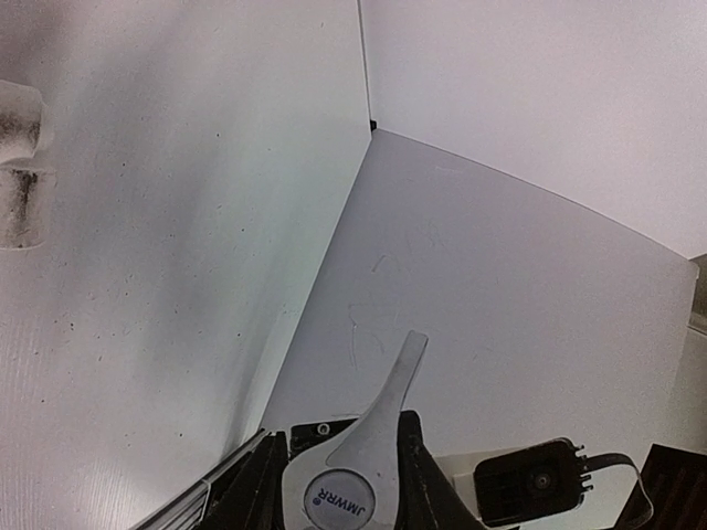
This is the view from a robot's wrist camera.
Input: Check which of pixel x=78, y=64 and pixel x=571, y=287 is farther from the camera.
Output: pixel x=571, y=287
Input: How much farther from the viewer is pixel x=440, y=343 than pixel x=281, y=234? Measure in cm. A rough figure will do. Say it as you would aloud.
Output: twenty-eight centimetres
Input: Please tell me the depth of pixel x=366, y=142 as seen from the camera. Measure in cm. A rough figure will do. Say it as you would aloud.
Output: seventy-nine centimetres
